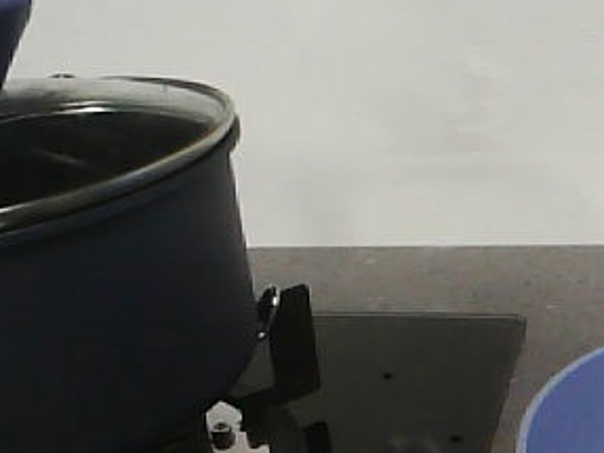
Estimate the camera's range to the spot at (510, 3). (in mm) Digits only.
563
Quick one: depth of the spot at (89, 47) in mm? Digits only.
646
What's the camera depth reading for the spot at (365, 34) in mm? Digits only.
594
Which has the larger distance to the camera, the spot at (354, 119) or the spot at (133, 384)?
spot at (354, 119)
